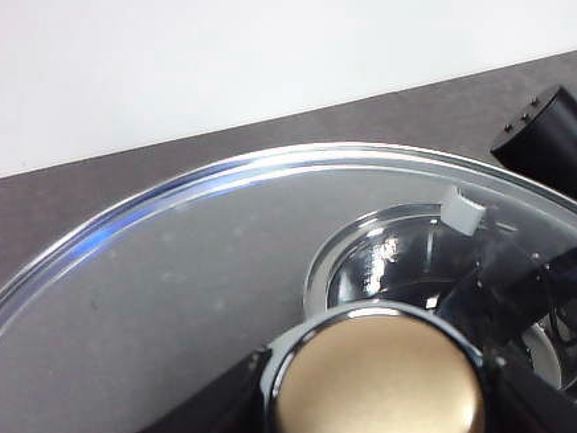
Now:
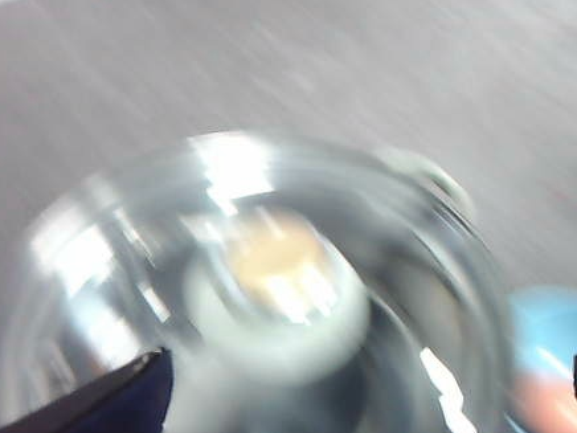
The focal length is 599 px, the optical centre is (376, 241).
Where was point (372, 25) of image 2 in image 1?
hidden
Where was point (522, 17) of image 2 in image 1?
out of view
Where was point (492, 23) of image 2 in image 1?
out of view
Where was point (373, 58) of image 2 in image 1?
hidden
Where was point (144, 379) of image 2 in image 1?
on the gripper
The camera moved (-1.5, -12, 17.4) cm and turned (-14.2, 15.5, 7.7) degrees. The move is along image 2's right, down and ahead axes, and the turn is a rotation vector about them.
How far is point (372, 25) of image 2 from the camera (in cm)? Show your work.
In image 1: hidden, so can't triangulate
Estimated depth ≈ 65.2 cm
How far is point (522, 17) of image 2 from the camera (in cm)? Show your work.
In image 1: out of view, so can't triangulate
Estimated depth ≈ 69.3 cm
